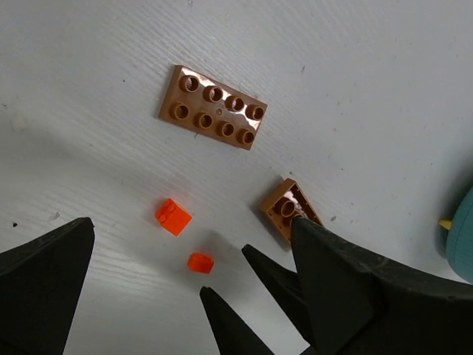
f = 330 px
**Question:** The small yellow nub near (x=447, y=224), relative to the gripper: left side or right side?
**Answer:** Easy: right.

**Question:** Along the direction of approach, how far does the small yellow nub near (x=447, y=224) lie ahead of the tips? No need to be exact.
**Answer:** 11 cm from the fingertips.

